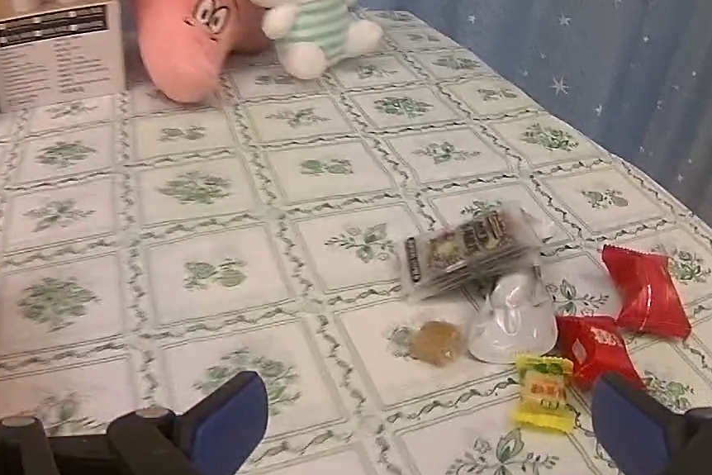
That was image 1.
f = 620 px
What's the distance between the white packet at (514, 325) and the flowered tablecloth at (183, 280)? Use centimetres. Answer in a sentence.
The distance of the white packet at (514, 325) from the flowered tablecloth at (183, 280) is about 19.5 centimeters.
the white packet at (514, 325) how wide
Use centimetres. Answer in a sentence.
The width of the white packet at (514, 325) is 4.8 centimeters.
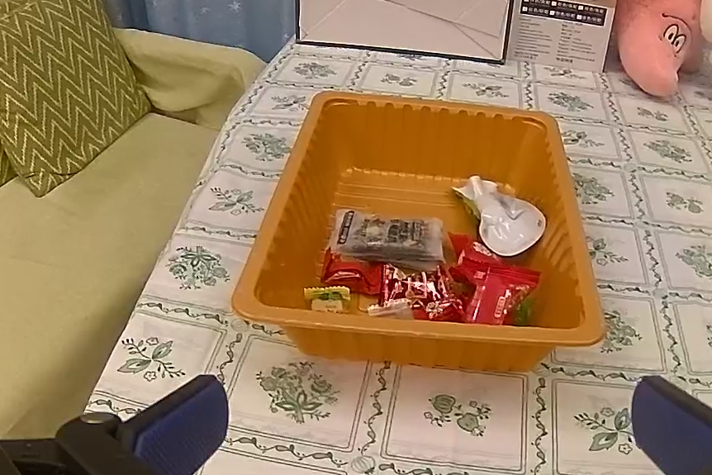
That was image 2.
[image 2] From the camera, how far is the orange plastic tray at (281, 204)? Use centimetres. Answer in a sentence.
The depth of the orange plastic tray at (281, 204) is 41.2 centimeters.
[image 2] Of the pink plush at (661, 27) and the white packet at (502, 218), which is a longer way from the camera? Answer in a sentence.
Ranking the pink plush at (661, 27) and the white packet at (502, 218) by depth, the farther comes out as the pink plush.
